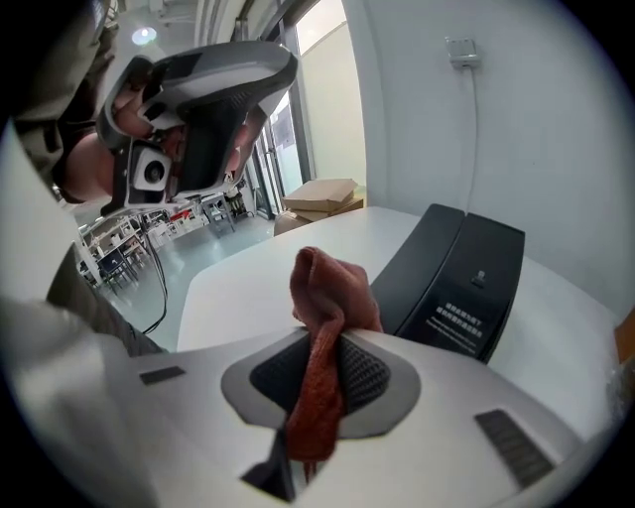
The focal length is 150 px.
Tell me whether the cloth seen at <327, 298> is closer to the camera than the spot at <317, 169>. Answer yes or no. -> Yes.
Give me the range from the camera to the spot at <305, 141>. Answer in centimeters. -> The photo places the spot at <305, 141> at a depth of 114.3 cm.
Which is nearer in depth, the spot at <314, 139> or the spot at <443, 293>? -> From the camera's viewpoint, the closer of the spot at <314, 139> and the spot at <443, 293> is the spot at <443, 293>.
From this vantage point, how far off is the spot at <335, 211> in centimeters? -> From where the picture was taken, the spot at <335, 211> is about 50.4 cm away.
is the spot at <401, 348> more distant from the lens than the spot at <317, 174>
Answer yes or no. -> No.
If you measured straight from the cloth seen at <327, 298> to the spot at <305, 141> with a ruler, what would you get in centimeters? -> The Euclidean distance from the cloth seen at <327, 298> to the spot at <305, 141> measures 146.2 cm.
